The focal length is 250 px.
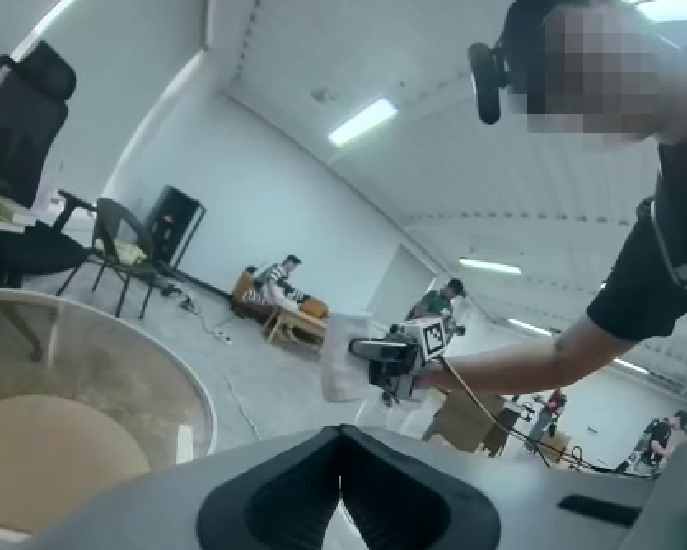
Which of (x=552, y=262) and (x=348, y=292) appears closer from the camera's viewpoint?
(x=552, y=262)

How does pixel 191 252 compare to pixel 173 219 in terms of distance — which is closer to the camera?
pixel 173 219

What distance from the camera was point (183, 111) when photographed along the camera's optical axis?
246.9 centimetres

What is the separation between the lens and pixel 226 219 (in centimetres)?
356.2

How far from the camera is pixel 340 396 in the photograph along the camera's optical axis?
0.38 m

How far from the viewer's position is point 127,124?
1.77 meters

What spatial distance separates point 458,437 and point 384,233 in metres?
3.92

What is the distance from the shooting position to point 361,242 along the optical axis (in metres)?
4.76

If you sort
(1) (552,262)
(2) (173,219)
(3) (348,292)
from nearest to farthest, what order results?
(2) (173,219) < (1) (552,262) < (3) (348,292)

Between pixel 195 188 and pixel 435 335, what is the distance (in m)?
3.92

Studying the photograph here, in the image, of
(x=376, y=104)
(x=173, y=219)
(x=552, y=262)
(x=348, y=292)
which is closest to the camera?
(x=376, y=104)

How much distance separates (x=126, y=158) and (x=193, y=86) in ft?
3.75

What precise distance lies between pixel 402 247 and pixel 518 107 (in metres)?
3.65

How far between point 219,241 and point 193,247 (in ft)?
1.35

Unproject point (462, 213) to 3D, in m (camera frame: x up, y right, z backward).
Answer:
(0.999, 1.868, -3.736)

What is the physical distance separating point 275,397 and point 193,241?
9.513ft

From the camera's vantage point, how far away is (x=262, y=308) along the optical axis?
3373mm

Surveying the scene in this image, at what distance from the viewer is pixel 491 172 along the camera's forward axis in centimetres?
260.2

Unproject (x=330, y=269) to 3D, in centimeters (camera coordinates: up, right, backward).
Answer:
(10.8, -23.8, -453.5)

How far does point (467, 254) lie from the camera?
488.4 cm

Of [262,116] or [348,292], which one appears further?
[348,292]

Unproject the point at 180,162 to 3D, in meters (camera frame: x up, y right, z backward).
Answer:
(1.692, -2.328, -3.088)

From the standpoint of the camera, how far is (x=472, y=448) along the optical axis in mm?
1623
